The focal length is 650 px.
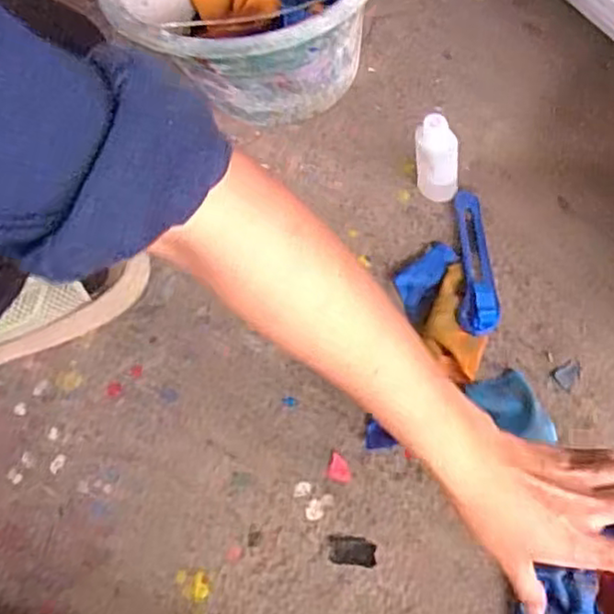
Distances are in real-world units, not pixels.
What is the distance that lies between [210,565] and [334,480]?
9.8cm

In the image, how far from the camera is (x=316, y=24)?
0.497 m

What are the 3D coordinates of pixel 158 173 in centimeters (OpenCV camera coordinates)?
(-5.4, -5.3, 25.8)

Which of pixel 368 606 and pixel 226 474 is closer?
pixel 368 606

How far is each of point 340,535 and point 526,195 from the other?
317 millimetres

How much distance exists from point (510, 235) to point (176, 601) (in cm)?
36.7

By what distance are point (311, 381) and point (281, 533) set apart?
0.106 metres

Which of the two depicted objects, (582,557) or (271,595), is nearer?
(582,557)

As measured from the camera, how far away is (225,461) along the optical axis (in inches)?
21.85

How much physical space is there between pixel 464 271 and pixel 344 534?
0.215 meters

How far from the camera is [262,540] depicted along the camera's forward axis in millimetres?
529

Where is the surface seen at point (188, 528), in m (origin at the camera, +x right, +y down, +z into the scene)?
(-0.076, 0.148, 0.544)

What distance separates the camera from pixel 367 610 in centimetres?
49.6

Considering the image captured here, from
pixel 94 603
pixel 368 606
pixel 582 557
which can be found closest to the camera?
pixel 582 557

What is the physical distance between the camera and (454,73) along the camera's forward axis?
0.639 metres

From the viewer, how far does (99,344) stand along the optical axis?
615 millimetres

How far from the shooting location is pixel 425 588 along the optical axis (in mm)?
489

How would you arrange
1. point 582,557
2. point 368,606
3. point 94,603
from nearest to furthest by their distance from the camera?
point 582,557
point 368,606
point 94,603

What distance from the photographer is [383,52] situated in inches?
26.27

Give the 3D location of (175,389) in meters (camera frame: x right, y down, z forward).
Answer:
(-0.098, 0.057, 0.586)

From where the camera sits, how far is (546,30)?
24.99 inches

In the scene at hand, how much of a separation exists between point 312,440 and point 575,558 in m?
0.217
